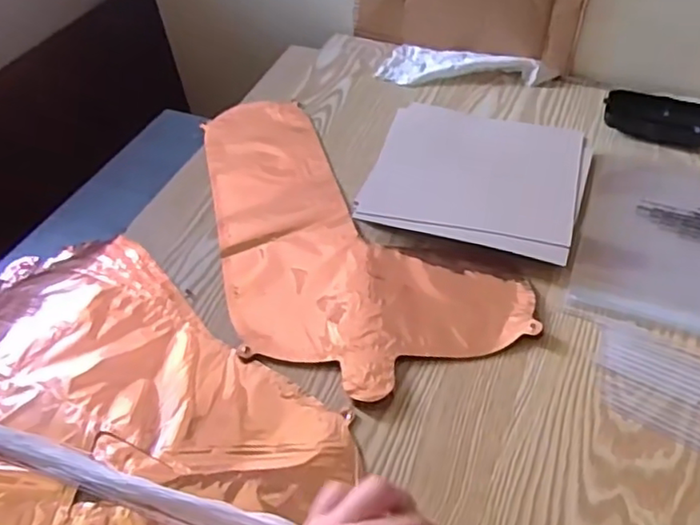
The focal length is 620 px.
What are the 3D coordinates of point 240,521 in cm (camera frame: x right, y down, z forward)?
(-7.2, 17.0, 40.6)

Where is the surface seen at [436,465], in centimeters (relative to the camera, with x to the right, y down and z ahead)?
(6.1, 14.3, 43.7)

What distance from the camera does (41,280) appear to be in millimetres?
603

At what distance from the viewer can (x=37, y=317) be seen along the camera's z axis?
558 millimetres

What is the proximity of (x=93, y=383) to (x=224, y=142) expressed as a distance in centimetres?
31.0

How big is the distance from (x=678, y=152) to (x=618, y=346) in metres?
0.269

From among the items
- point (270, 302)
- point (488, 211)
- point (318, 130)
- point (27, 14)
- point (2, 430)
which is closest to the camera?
point (2, 430)

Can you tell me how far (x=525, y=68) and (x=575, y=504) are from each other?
51.1cm

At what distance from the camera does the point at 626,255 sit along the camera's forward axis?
0.554 m

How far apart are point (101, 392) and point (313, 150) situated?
334mm

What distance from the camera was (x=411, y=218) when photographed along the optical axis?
602 mm

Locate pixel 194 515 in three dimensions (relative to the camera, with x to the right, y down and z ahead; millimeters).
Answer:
(-103, 168, 411)

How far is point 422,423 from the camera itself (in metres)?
0.461

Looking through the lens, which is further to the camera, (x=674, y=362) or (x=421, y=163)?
(x=421, y=163)

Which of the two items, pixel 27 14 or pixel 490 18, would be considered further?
pixel 27 14

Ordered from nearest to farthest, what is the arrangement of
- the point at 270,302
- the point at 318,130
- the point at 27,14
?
the point at 270,302 < the point at 318,130 < the point at 27,14

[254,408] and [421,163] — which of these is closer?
[254,408]

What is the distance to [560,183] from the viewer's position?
0.597m

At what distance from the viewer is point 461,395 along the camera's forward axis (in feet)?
1.553

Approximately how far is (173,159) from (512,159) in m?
0.392

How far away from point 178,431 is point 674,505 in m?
0.349

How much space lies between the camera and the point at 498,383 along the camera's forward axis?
47.8 centimetres

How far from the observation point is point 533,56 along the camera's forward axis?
29.55 inches
